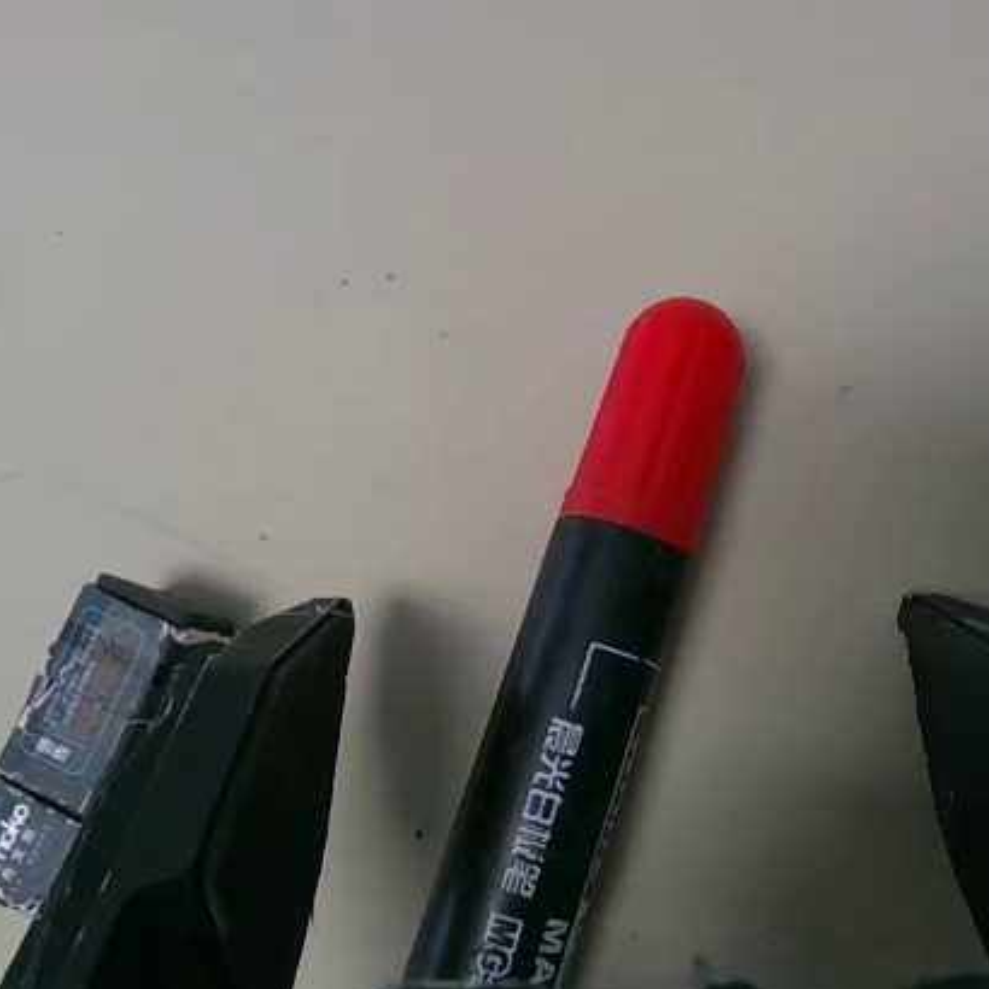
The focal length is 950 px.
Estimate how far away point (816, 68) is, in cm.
14.3
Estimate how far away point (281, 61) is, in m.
0.158
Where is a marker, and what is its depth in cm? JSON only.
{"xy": [560, 736], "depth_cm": 11.3}
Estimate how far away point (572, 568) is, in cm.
11.8
